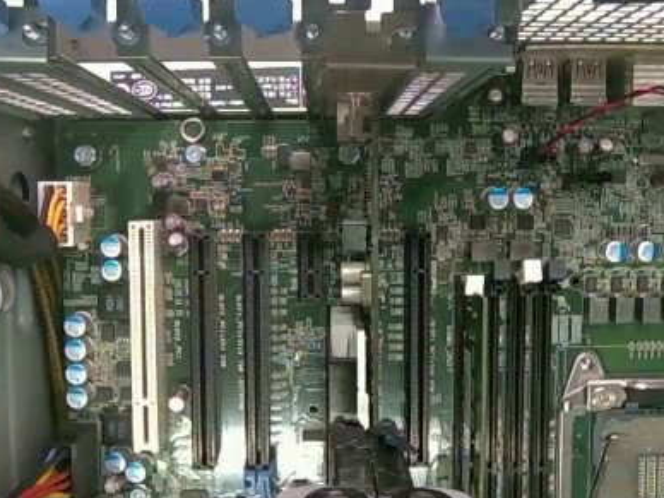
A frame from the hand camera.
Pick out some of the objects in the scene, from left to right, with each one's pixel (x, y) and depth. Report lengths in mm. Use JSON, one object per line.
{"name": "white PCI slot", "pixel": [144, 250], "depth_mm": 247}
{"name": "black RAM slot", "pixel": [204, 307], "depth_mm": 257}
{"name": "black RAM slot", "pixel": [254, 247], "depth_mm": 254}
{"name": "black RAM slot", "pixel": [308, 245], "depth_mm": 255}
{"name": "black RAM slot", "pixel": [416, 247], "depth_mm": 253}
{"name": "black RAM slot", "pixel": [462, 413], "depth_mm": 262}

